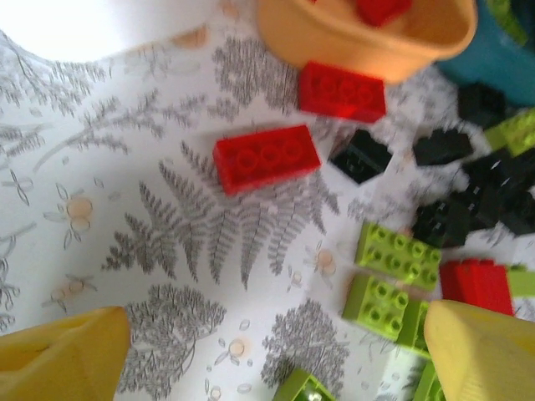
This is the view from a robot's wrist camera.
<question>Which way, left or right, should the leaf-printed table cover located at (118, 216) be dragged across the image to reach the lime brick located at (411, 338)?
a: left b: right</question>
<answer>b</answer>
<question>Toward which side of the image, left or right, must the lime-green brick located at (396, 255) move to be horizontally centred?
a: left b: right</question>
<answer>a</answer>
<question>On screen, must the lime brick located at (411, 338) move down or up to reach the lime-green brick located at (396, 255)?
a: down b: up</question>
<answer>b</answer>
<question>Lateral avoidance of the orange tub located at (323, 31): which direction should the gripper move?
a: right b: left</question>
<answer>b</answer>
<question>As the frame is displayed, does the leaf-printed table cover located at (118, 216) sit down or up from the lime brick located at (411, 338)?
a: down b: up</question>
<answer>b</answer>
<question>What vertical direction in the picture is the orange tub located at (323, 31) from the lime brick located at (411, 338), up or down?
a: up b: down</question>
<answer>a</answer>
